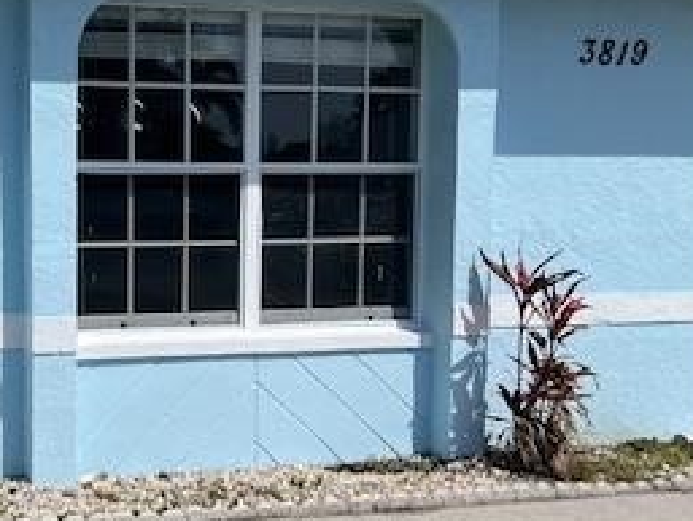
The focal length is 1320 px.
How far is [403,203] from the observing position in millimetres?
8119

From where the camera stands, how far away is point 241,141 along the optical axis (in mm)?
7559

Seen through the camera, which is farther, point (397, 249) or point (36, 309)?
point (397, 249)

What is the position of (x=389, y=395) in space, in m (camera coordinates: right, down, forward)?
(0.25, 0.81, 7.96)

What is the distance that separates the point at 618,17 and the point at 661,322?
6.37 feet

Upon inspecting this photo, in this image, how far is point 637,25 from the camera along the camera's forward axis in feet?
27.8

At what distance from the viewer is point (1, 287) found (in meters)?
6.95

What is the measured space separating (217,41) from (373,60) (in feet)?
3.31

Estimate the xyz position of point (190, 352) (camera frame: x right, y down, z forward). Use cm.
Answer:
(-88, 52, 737)

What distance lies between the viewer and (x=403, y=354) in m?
7.98

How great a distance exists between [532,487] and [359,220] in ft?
6.05

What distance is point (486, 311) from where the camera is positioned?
318 inches

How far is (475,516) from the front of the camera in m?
6.98

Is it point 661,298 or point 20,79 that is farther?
point 661,298

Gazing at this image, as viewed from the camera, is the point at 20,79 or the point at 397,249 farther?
the point at 397,249

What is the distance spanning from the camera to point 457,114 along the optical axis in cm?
780

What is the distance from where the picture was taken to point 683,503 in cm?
744

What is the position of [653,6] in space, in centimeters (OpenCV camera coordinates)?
(187, -156, 851)

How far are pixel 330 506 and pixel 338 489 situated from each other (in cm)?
35

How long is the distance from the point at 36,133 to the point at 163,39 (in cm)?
99

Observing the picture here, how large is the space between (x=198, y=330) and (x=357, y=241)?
3.71 feet
